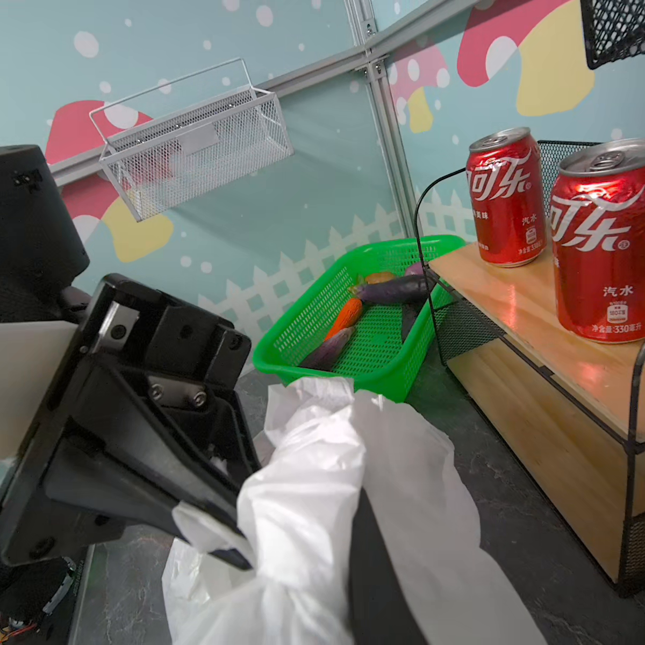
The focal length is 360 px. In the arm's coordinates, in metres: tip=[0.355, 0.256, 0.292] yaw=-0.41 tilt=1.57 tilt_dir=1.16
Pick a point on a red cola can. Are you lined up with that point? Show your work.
Red cola can: at (615, 189)
Going straight down, the gripper lands at: (339, 514)
Gap right in the picture ≈ 0.163 m
Gap up in the picture ≈ 0.145 m
Picture right, in the arm's axes = (cos(yaw), sin(yaw)) = (cos(-0.41), sin(-0.41)) = (0.917, -0.399)
Picture up, in the arm's axes = (-sin(yaw), cos(yaw)) = (0.399, 0.917)
Move = gap right · picture right + gap up · picture up = 0.163 · (0.917, -0.399) + 0.145 · (0.399, 0.917) = (0.207, 0.068) m
Target = tip + move = (0.355, 0.256) + (0.207, 0.068) = (0.562, 0.324) m
Length of the move = √(0.207² + 0.068²) = 0.218 m
Lined up (within 0.02 m)? 0.218 ≥ 0.02, so no
